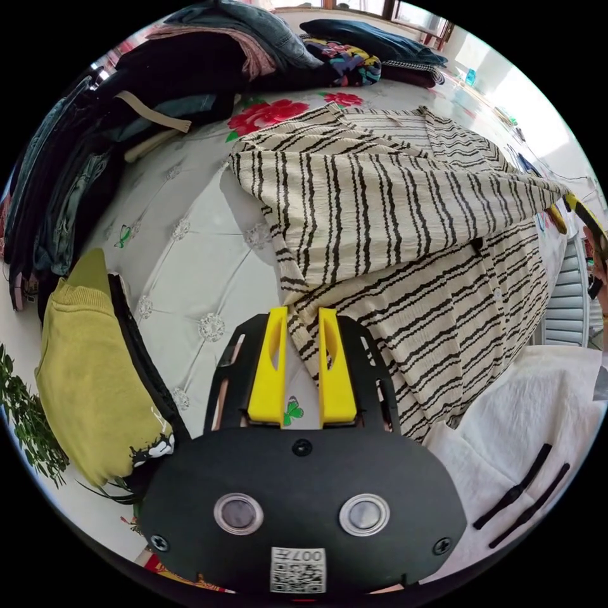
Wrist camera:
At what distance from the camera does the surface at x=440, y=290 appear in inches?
7.1
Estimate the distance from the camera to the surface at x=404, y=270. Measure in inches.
7.2
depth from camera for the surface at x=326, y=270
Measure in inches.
7.2
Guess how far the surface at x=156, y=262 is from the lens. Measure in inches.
7.9
